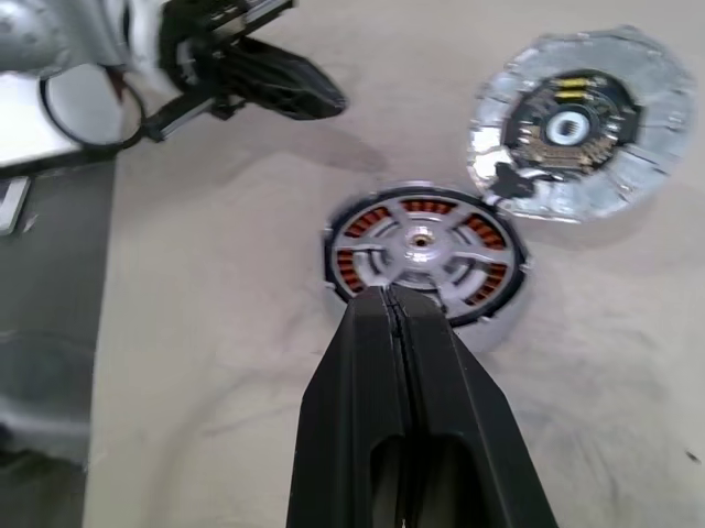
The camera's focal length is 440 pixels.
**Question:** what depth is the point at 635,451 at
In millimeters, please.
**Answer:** About 156 millimeters

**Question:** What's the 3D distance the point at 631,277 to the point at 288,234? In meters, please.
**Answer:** About 0.174 meters

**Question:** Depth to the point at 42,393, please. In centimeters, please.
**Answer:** About 31.6 centimeters

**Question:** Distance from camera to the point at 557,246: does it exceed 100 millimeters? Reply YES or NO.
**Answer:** YES

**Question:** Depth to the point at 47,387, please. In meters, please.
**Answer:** About 0.320 meters

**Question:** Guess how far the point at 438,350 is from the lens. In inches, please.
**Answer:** About 2.8 inches

